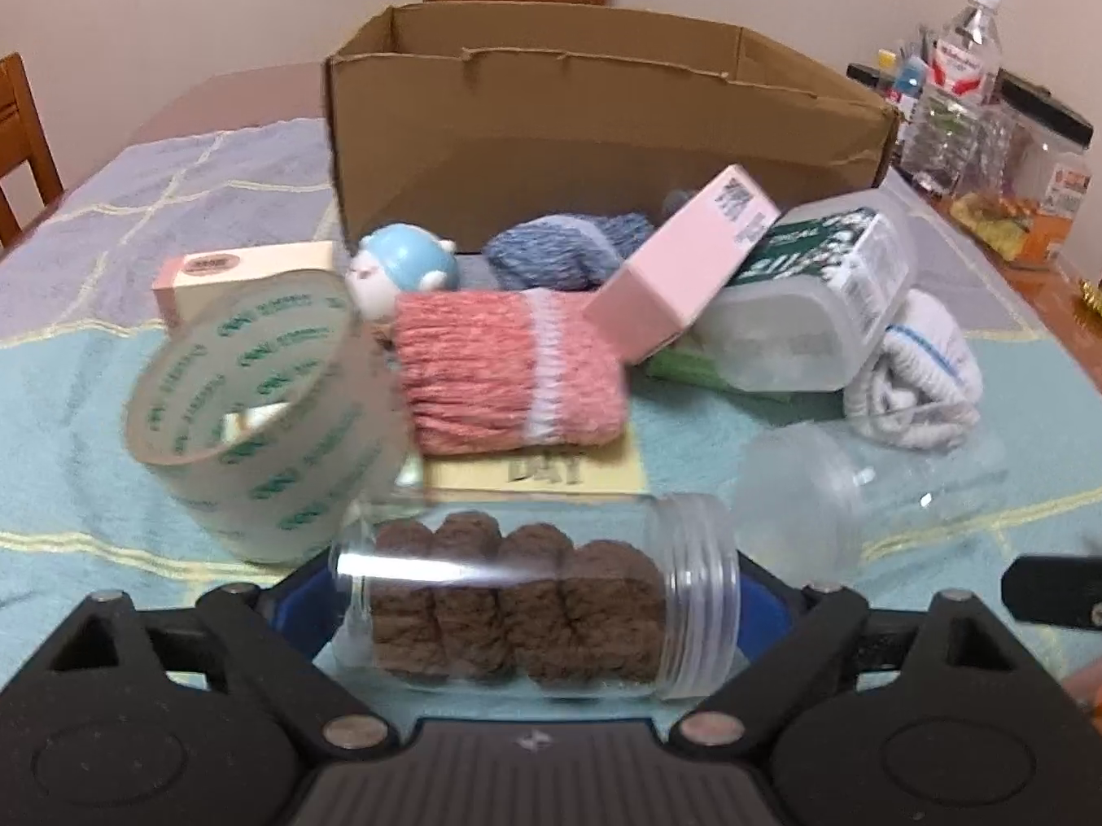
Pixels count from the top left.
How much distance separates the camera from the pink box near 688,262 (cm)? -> Around 19.3 cm.
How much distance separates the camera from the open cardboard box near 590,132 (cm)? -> Around 25.9 cm.
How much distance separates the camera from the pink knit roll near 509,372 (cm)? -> Around 19.8 cm.
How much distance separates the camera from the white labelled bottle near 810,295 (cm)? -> Around 17.3 cm.
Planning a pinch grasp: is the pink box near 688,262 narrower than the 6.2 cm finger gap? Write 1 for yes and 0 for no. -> 1
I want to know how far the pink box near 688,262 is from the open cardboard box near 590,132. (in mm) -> Around 105 mm, point to point.
